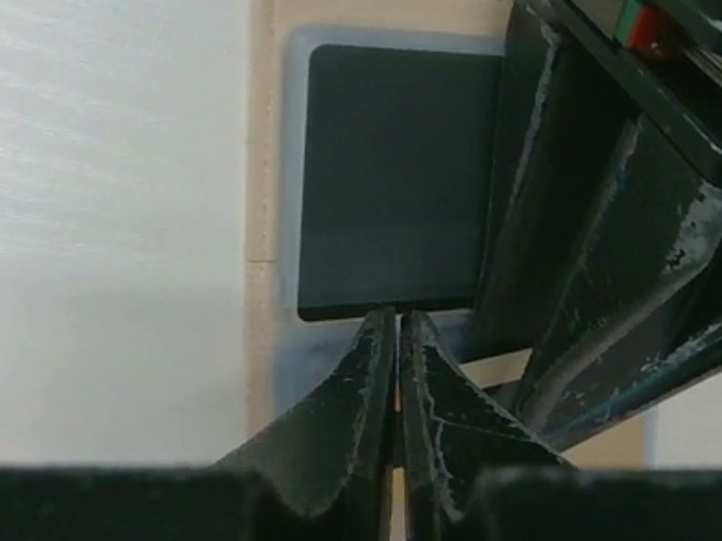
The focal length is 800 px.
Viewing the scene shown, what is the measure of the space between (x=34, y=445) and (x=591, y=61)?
12.1 centimetres

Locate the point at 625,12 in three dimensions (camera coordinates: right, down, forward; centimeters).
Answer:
(3.9, -3.8, 11.4)

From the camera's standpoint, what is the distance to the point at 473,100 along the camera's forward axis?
0.16 metres

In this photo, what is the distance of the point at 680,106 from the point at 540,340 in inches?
2.19

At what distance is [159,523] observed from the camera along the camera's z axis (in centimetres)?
3.3

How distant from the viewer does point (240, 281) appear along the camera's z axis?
15.8 cm

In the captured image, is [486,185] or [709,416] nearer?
[486,185]

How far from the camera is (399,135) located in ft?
0.52

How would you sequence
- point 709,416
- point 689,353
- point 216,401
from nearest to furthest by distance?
point 689,353 < point 216,401 < point 709,416

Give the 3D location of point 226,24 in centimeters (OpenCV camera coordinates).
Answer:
(-2.5, -4.6, 14.7)

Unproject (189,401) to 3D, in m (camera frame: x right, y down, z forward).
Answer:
(-0.033, 0.025, 0.159)

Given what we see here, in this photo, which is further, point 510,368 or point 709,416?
point 709,416

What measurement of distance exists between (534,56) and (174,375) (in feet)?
0.30

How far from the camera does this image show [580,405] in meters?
0.15

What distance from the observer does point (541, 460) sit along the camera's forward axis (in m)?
0.08

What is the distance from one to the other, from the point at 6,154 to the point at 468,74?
88 mm

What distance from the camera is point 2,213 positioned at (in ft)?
0.46

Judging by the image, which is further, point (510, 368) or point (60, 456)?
point (510, 368)

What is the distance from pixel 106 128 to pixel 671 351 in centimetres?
10.8

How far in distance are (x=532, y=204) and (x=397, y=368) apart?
0.168 feet

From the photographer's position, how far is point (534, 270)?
0.16 m

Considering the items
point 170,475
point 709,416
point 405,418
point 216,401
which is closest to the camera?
point 170,475

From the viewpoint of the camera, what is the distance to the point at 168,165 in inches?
5.86
